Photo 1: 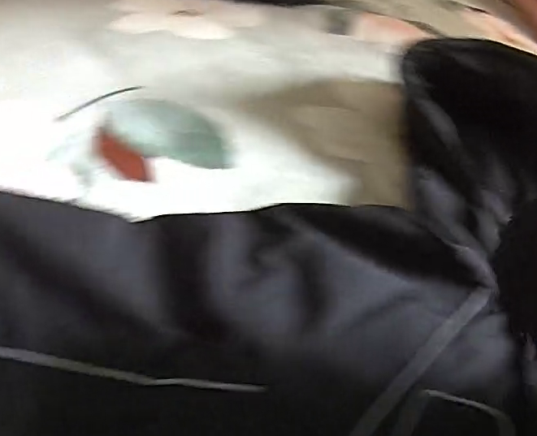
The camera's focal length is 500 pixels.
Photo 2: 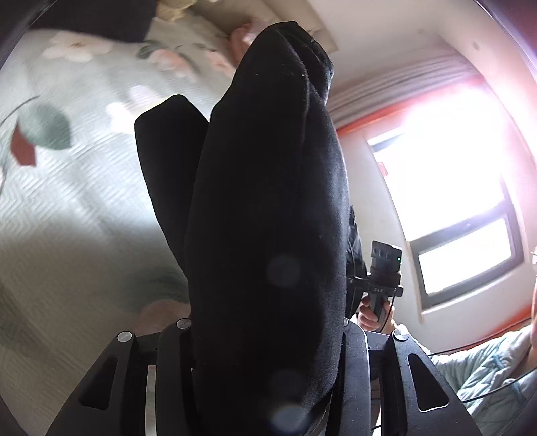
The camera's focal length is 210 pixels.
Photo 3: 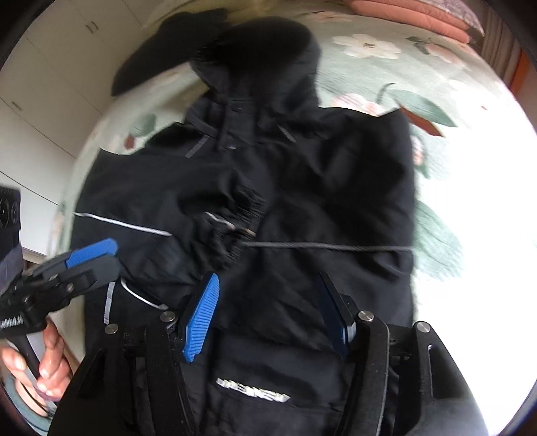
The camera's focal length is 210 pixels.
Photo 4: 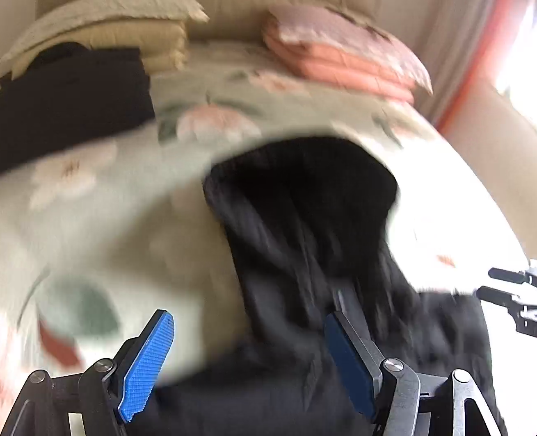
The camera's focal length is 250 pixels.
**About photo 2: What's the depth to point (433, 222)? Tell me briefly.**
The z-distance from the camera to point (433, 222) is 1401 mm.

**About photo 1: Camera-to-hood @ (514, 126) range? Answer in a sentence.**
The hood @ (514, 126) has a depth from the camera of 463 mm.

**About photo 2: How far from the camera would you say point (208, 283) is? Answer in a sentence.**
The estimated depth of point (208, 283) from the camera is 65 mm.

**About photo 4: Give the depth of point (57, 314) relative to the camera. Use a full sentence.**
The distance between the camera and point (57, 314) comes out to 208 mm.

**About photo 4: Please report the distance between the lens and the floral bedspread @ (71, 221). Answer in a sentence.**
The photo places the floral bedspread @ (71, 221) at a depth of 295 mm.

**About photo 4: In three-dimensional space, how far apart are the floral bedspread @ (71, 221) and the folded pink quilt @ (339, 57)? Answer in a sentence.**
The estimated distance from the folded pink quilt @ (339, 57) to the floral bedspread @ (71, 221) is 976 mm.

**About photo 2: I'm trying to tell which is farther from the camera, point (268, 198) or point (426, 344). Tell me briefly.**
For point (268, 198) versus point (426, 344), the deeper object is point (426, 344).

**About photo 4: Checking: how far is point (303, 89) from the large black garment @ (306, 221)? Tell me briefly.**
Straight-line distance, point (303, 89) to the large black garment @ (306, 221): 625 mm.

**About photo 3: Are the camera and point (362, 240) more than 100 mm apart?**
yep

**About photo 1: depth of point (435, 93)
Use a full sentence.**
The distance between the camera and point (435, 93) comes out to 442 mm.

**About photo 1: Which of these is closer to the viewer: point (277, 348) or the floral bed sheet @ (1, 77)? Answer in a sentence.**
Comparing point (277, 348) and the floral bed sheet @ (1, 77), the smaller distance from the camera belongs to point (277, 348).

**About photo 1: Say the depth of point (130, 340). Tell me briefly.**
Looking through the camera, point (130, 340) is about 252 mm away.

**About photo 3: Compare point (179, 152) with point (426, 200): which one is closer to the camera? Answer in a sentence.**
Out of point (179, 152) and point (426, 200), closest to the camera is point (426, 200).

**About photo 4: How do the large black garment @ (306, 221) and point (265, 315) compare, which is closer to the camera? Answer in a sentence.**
Measured from the camera, the closer of the large black garment @ (306, 221) and point (265, 315) is point (265, 315).

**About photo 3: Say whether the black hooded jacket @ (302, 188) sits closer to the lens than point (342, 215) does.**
nope

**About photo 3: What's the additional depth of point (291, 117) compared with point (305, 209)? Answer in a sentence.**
From the viewpoint, point (291, 117) is farther than point (305, 209) by approximately 41 mm.

